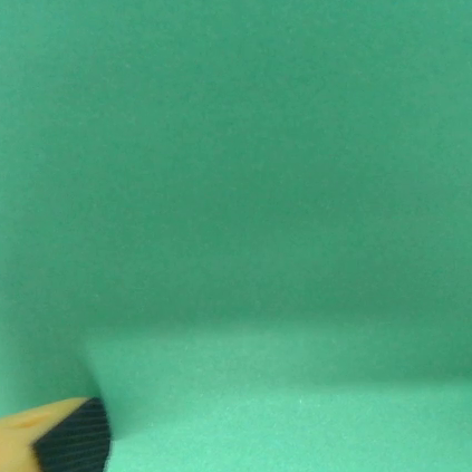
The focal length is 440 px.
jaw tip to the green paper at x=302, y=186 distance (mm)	50
